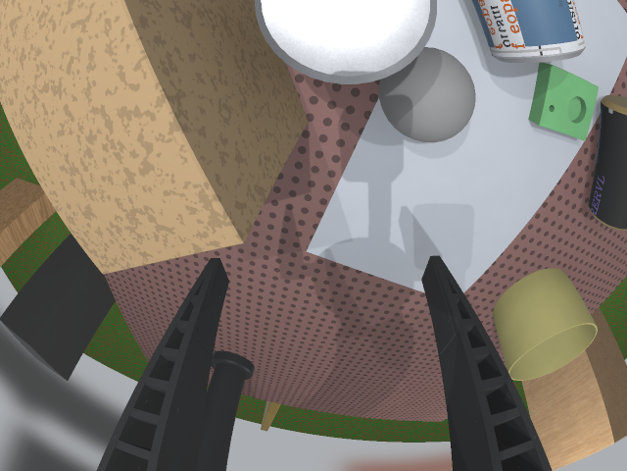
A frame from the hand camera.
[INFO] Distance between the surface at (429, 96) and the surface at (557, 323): 28.1 centimetres
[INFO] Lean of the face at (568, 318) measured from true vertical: 0 degrees
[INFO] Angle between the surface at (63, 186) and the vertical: 90 degrees
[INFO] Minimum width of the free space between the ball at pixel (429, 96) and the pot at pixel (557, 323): 23.9 centimetres
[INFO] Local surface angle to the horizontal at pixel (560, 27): 3 degrees
